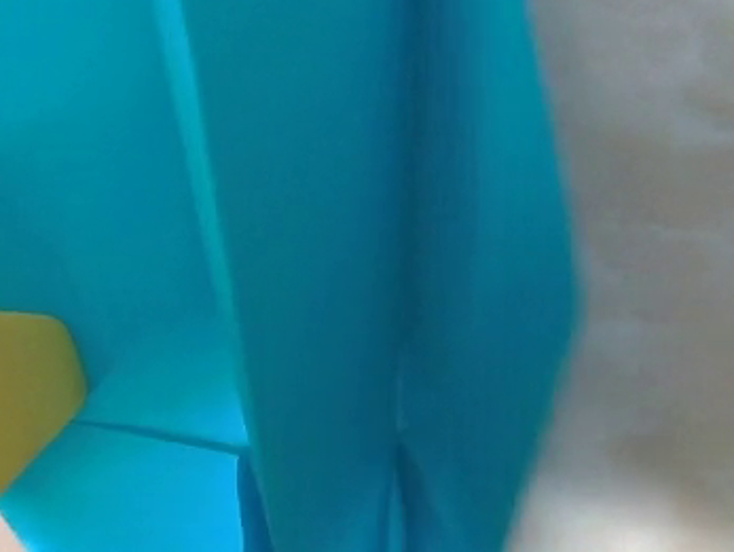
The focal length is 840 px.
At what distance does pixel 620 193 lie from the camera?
130mm

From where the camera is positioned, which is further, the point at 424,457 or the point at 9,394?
the point at 424,457

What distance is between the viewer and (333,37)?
5.03 inches

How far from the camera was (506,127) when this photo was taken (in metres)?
0.13

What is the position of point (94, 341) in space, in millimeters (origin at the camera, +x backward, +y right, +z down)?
(-135, -46, 11)

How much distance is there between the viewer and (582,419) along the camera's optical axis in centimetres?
13.1

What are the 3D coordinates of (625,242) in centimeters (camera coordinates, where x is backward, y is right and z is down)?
(-12.9, 3.8, -0.5)

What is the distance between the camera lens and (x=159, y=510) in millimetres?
136

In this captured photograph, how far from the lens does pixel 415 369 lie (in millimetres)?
136

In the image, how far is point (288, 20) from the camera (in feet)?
0.41

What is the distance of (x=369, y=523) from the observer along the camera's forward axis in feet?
0.44

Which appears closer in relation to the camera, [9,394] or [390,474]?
[9,394]

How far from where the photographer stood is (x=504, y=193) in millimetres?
132

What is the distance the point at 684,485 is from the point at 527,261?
0.132 feet

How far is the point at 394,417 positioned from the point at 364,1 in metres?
0.06

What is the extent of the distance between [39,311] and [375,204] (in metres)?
0.06

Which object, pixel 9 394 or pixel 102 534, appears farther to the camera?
pixel 102 534

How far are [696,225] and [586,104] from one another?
24mm

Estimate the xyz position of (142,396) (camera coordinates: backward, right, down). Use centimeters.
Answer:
(-13.5, -3.7, 2.0)
